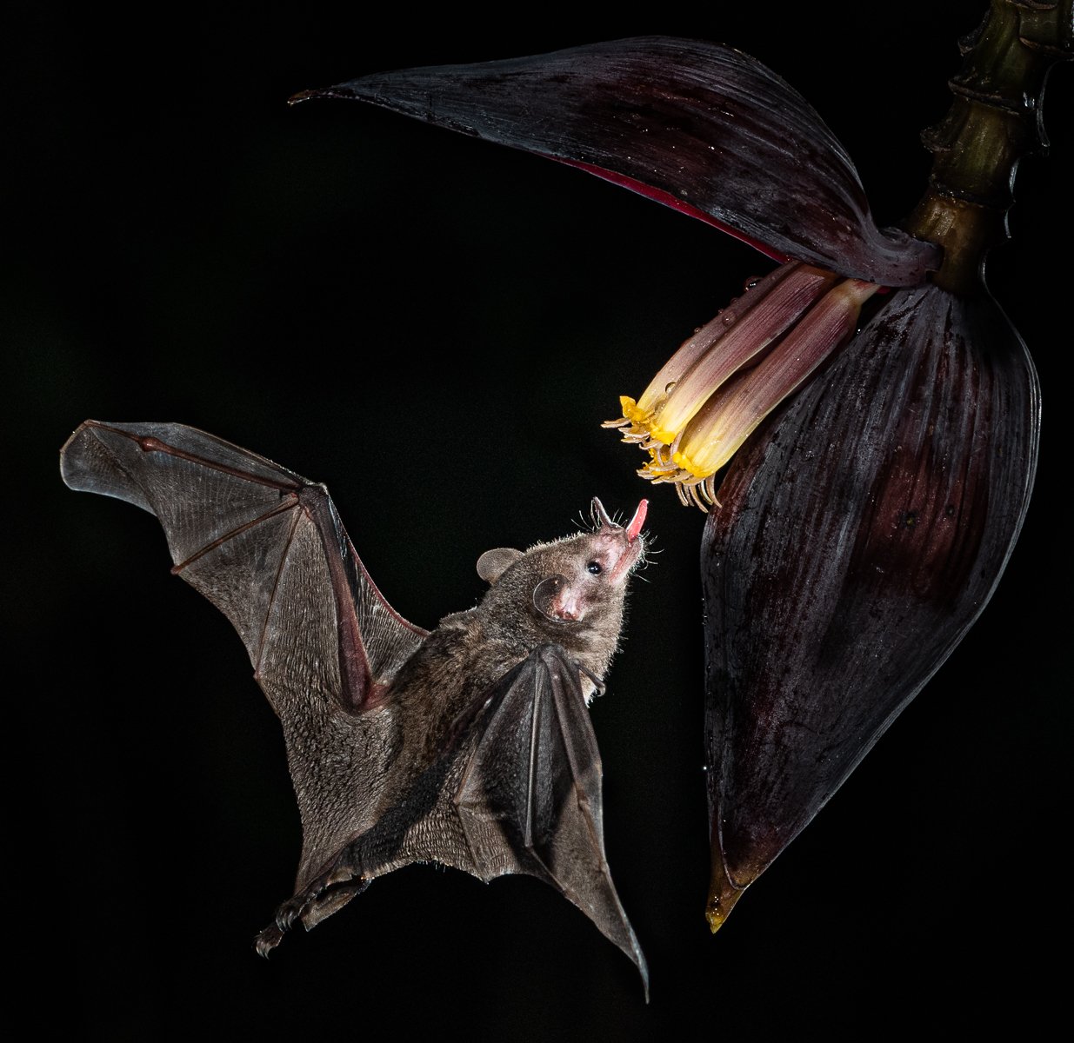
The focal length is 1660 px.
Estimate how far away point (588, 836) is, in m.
0.248
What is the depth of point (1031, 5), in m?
0.218
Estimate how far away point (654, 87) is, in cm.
22.4
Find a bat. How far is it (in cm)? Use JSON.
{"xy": [396, 682], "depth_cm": 28.9}
